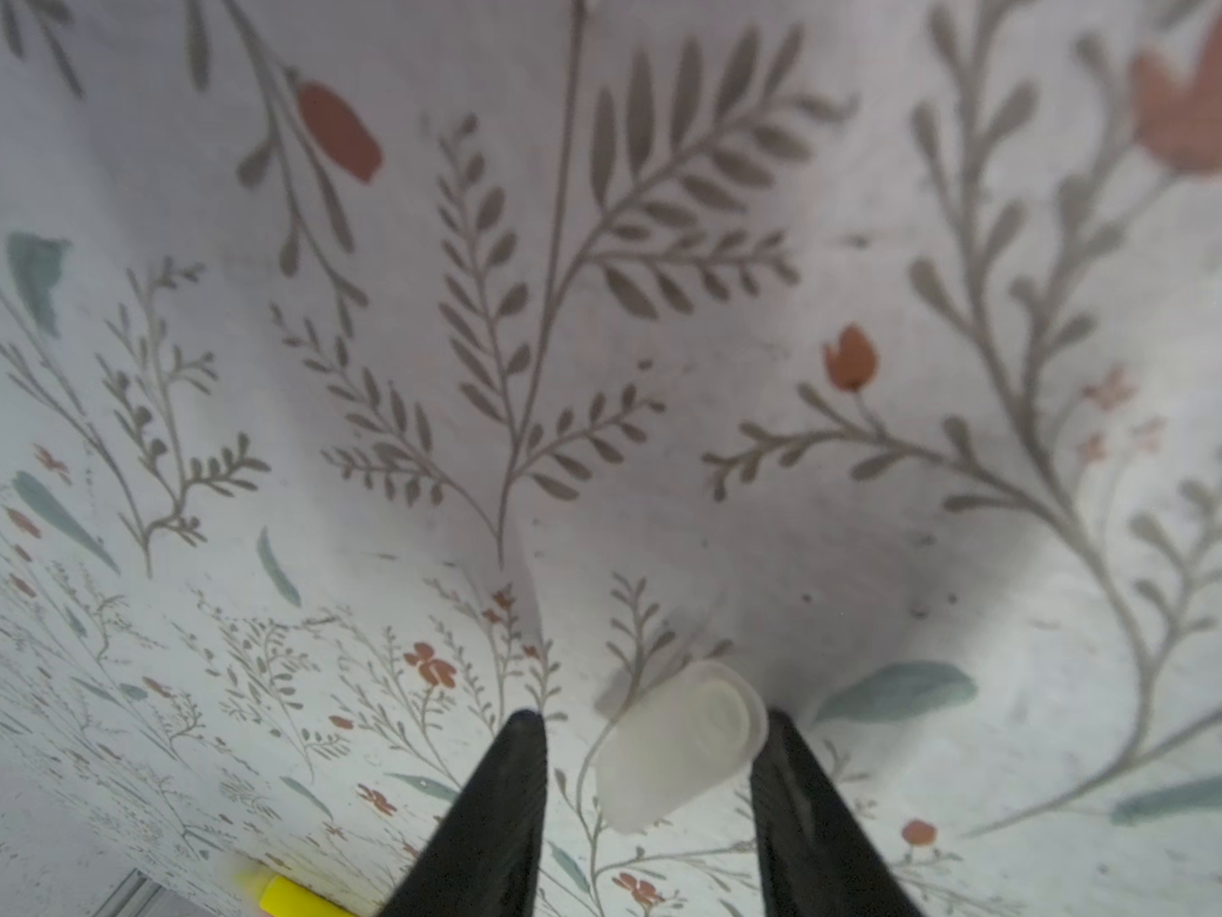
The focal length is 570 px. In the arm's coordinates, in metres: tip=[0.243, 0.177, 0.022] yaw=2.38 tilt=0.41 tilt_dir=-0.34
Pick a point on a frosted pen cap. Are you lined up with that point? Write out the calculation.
Frosted pen cap: at (692, 733)
Where the gripper would land: (656, 711)
Error right in the image ≈ 0.006 m
Error up in the image ≈ -0.001 m
Image right, in the arm's axes = (cos(yaw), sin(yaw)) = (cos(2.38), sin(2.38)) = (-0.724, 0.690)
Image up, in the arm's axes = (-sin(yaw), cos(yaw)) = (-0.690, -0.724)
Move = error right × image right + error up × image up = 0.006 × (-0.724, 0.690) + (-0.001) × (-0.690, -0.724) = (-0.004, 0.005) m
Goal = tip + move = (0.243, 0.177) + (-0.004, 0.005) = (0.239, 0.182) m
Length of the move = √((-0.004)² + 0.005²) = 0.006 m
Lined up (within 0.02 m)? 0.006 < 0.02, so yes
